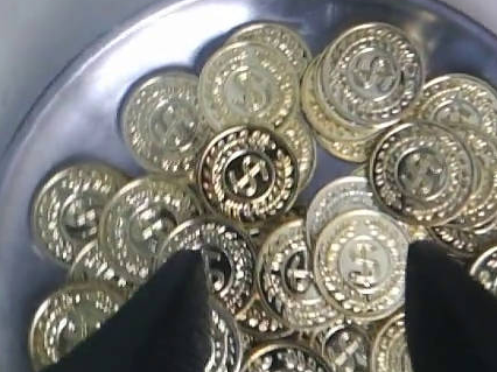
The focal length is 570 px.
Question: Gripper pointing at the plate located at (70, 126) with under 3 centimetres of offset from its axis?
A: Yes B: No
Answer: B

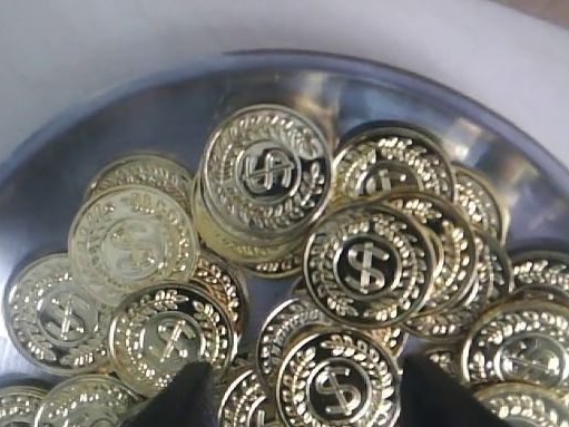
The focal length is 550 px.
Question: Gripper pointing at the coin located at (57, 323) with under 3 centimetres of offset from its axis?
A: No B: Yes
Answer: A

